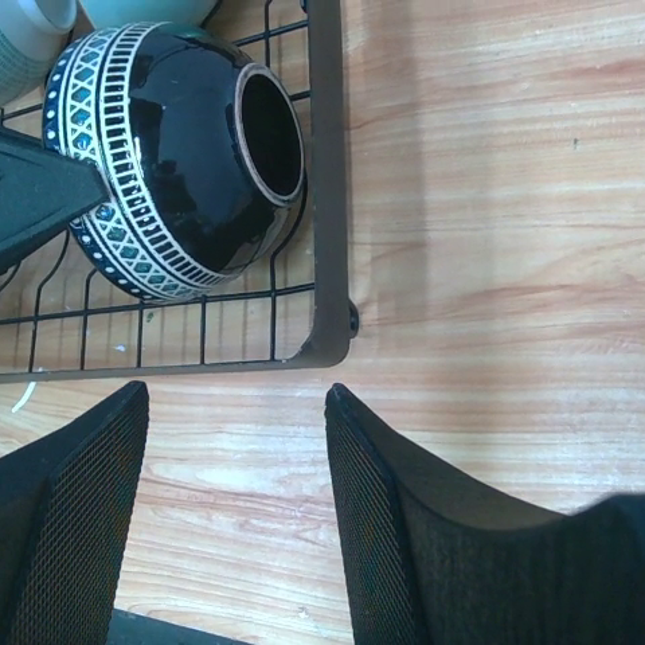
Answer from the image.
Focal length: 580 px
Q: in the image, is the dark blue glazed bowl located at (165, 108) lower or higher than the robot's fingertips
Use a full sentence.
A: The dark blue glazed bowl located at (165, 108) is higher in the image.
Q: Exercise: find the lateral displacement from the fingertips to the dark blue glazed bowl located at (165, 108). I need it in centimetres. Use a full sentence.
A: The lateral shift required before the jaws line up with the dark blue glazed bowl located at (165, 108) is 2.5 centimetres left.
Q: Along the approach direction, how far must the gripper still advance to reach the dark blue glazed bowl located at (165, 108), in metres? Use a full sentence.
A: For the fingertips to be even with the dark blue glazed bowl located at (165, 108), the arm must advance 0.095 metres.
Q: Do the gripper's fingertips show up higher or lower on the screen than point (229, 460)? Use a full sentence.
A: In the photo, the gripper's fingertips appear higher than point (229, 460).
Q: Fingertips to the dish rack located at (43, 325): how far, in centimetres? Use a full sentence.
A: Measured from the fingertips, the dish rack located at (43, 325) is 23.4 centimetres away.
